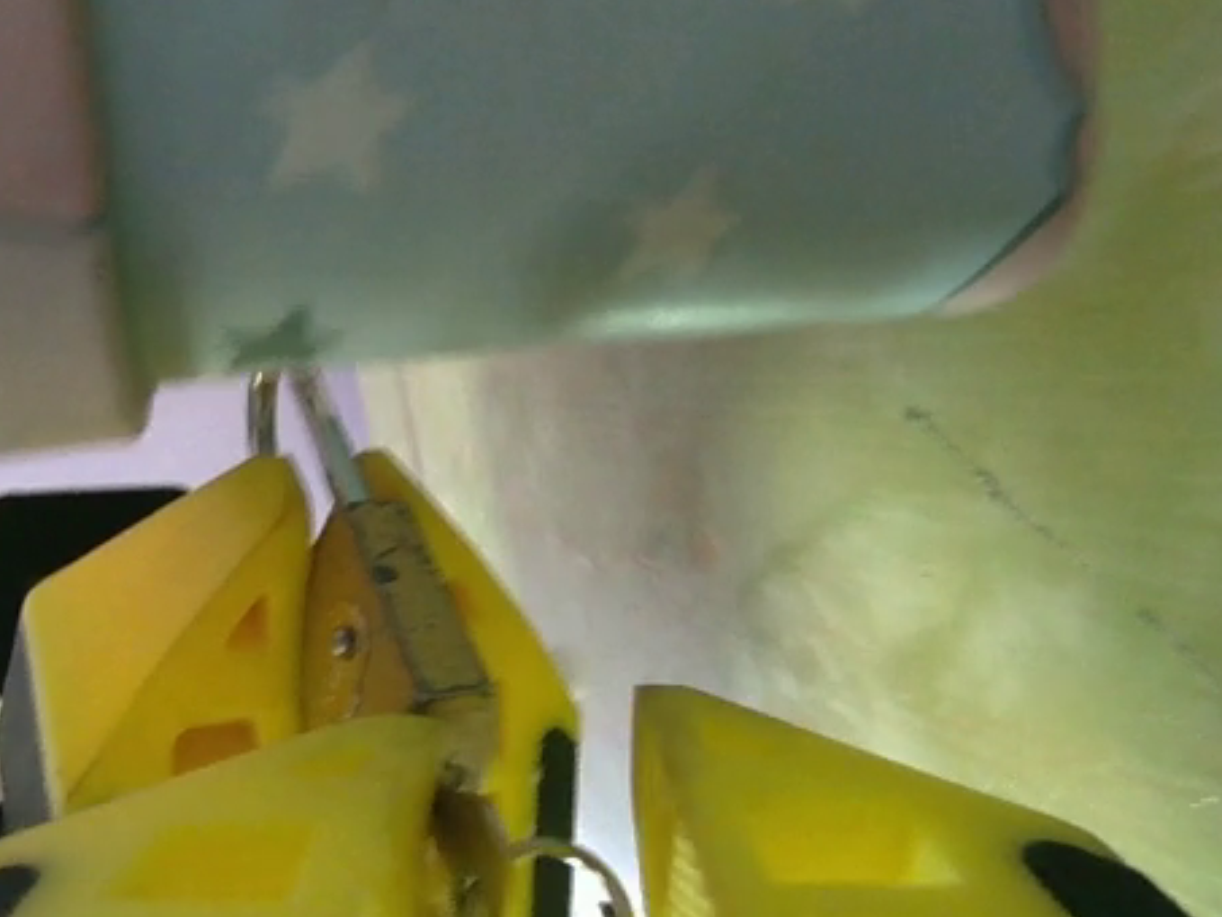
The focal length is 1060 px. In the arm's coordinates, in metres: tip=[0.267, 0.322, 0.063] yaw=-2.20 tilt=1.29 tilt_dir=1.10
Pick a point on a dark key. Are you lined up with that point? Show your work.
Dark key: pixel (486, 848)
Spot straight below the gripper: (526, 742)
Offset right in the picture: about 0.008 m (as if seen from straight overhead; perspective puts the point's pixel left of the landing spot)
Offset up in the picture: about -0.002 m
Picture right, in the arm's axes = (cos(yaw), sin(yaw)) = (cos(-2.20), sin(-2.20)) = (-0.589, -0.808)
Picture up, in the arm's axes = (-sin(yaw), cos(yaw)) = (0.808, -0.589)
Move = offset right * picture right + offset up * picture up = 0.008 * (-0.589, -0.808) + (-0.002) * (0.808, -0.589) = (-0.006, -0.005) m
Goal = tip + move = (0.267, 0.322) + (-0.006, -0.005) = (0.261, 0.317) m
Length of the move = sqrt((-0.006)^2 + (-0.005)^2) = 0.008 m
Lined up (within 0.02 m)? 0.008 < 0.02, so yes
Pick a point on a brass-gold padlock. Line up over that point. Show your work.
Brass-gold padlock: pixel (379, 613)
Spot straight below the gripper: (526, 742)
Offset right in the picture: about -0.012 m
Offset up in the picture: about 0.006 m
Picture right, in the arm's axes = (cos(yaw), sin(yaw)) = (cos(-2.20), sin(-2.20)) = (-0.589, -0.808)
Picture up, in the arm's axes = (-sin(yaw), cos(yaw)) = (0.808, -0.589)
Move = offset right * picture right + offset up * picture up = -0.012 * (-0.589, -0.808) + 0.006 * (0.808, -0.589) = (0.012, 0.006) m
Goal = tip + move = (0.267, 0.322) + (0.012, 0.006) = (0.279, 0.328) m
Length of the move = sqrt(0.012^2 + 0.006^2) = 0.013 m
Lined up to begin with (within 0.02 m)? 0.013 < 0.02, so yes
